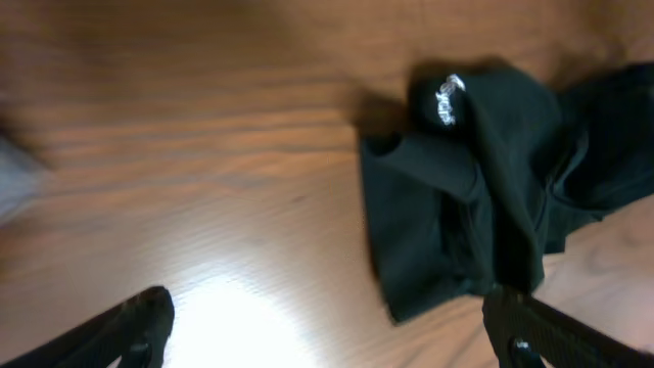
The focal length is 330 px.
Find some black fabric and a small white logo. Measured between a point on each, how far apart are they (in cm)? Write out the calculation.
Black fabric: pixel (475, 208), depth ≈ 26.2 cm
Small white logo: pixel (453, 83), depth ≈ 23.8 cm
Offset in the image plane ≈ 9.5 cm
Depth offset = 26.2 - 23.8 = 2.4 cm
Distance = √(offset in the image plane² + depth offset²) = √(9.5² + 2.4²) = 9.8 cm
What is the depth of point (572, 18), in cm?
33.0
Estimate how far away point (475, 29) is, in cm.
27.9
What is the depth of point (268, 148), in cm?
21.7
